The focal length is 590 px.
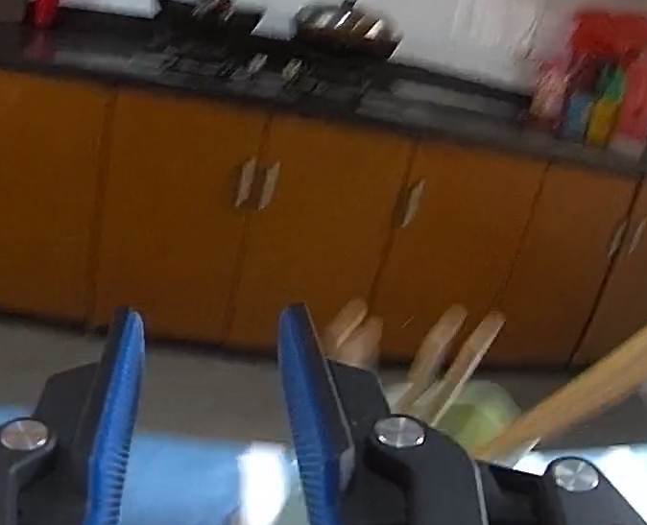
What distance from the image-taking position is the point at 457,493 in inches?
3.00

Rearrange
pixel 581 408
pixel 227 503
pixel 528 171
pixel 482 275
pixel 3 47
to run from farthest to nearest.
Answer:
pixel 482 275
pixel 528 171
pixel 3 47
pixel 227 503
pixel 581 408

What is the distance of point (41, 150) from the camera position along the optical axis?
129.5 centimetres

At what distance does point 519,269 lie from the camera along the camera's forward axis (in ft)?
5.562

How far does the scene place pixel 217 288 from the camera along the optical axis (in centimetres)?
154.8

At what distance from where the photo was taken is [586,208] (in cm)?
165.1

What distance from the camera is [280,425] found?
145.3 centimetres

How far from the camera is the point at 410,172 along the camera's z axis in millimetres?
1497

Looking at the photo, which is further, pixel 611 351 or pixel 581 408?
pixel 611 351

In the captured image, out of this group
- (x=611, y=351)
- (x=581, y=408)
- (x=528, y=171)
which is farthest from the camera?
(x=611, y=351)

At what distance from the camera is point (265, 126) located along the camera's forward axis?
4.518ft

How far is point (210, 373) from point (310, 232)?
0.472m

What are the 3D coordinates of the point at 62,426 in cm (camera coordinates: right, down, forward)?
(-4.0, 2.7, 8.4)

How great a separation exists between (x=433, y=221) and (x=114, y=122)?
860 millimetres

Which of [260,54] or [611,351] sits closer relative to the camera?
[260,54]

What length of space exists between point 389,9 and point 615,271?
1149mm

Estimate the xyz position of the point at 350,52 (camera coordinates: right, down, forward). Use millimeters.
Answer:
(87, -568, 1545)

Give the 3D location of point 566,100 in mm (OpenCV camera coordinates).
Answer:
(906, -550, 1967)

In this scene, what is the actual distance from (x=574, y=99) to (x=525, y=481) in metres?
2.143

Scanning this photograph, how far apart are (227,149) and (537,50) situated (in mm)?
1314

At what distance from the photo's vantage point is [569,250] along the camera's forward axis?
1.700 metres

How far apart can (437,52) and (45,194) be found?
4.501 feet

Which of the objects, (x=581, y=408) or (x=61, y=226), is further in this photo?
(x=61, y=226)
